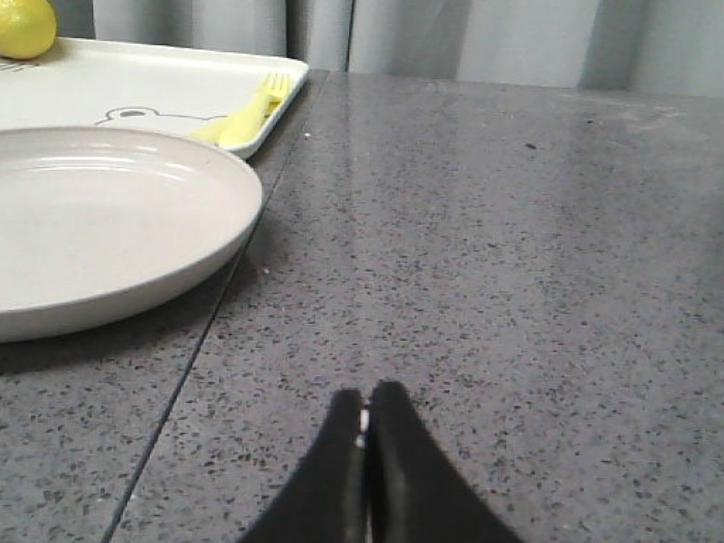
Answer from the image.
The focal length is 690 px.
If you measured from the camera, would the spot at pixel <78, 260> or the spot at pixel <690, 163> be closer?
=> The spot at pixel <78, 260>.
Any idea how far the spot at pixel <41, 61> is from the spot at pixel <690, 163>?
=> 546mm.
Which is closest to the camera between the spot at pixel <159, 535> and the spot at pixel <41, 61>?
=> The spot at pixel <159, 535>.
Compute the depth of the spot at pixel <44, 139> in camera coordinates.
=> 394mm.
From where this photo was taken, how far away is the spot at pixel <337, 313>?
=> 295mm.
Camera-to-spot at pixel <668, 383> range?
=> 266mm.
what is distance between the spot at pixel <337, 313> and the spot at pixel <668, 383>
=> 132mm.
